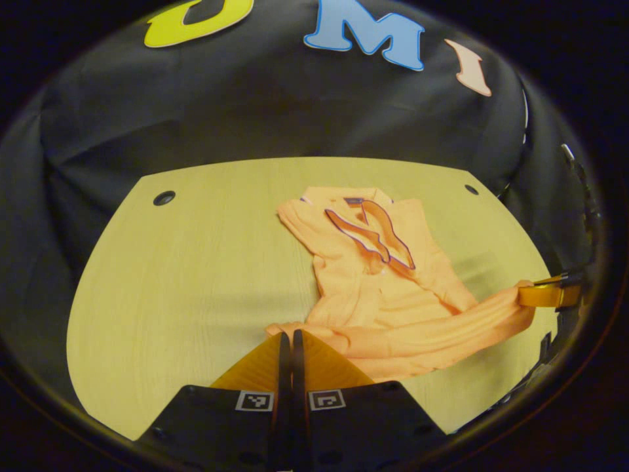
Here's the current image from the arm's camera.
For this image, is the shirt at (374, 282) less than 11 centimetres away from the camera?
Nope
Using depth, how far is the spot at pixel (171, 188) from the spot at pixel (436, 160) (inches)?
~33.1 inches
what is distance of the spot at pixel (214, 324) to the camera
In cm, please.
~22.4 centimetres
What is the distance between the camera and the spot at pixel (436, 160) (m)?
~0.615 metres
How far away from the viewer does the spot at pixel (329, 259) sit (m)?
~0.301 metres
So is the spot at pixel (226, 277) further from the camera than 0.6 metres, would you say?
Nope
